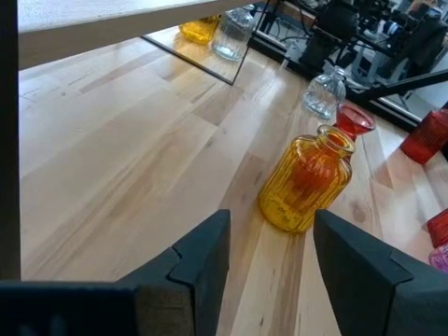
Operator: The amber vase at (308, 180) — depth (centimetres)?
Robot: Depth: 25.0 cm.
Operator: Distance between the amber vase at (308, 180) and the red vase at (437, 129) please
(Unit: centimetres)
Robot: Roughly 41.6 cm in a straight line.
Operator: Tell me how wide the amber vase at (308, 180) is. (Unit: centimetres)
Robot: Just about 5.8 cm.
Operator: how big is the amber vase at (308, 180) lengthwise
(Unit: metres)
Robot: Maybe 0.101 m.
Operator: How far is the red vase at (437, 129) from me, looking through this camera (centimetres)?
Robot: It's about 53.8 cm away.
